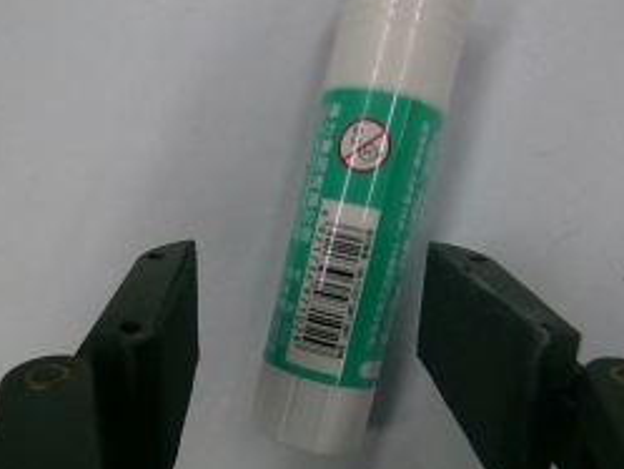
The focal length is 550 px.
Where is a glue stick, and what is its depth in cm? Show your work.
Pixel: (402, 23)
Endpoints: (300, 194), (415, 222)
Size in pixels = √((415 - 300)² + (222 - 194)²) = 118 px
True size ≈ 2.4 cm
Depth = focal length · true size / size in pixels = 550 · 2.4 / 118 = 11.2 cm
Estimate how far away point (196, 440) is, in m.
0.14
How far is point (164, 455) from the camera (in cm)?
7.7
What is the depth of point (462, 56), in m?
0.12
